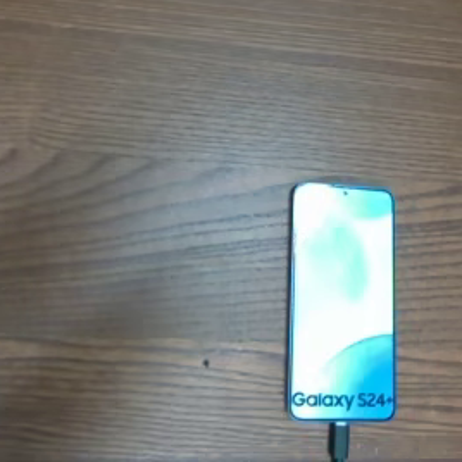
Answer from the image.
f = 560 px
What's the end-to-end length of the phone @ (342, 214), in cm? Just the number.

15.6

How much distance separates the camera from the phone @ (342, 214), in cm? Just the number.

39.4

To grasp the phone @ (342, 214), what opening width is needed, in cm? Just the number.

7.3

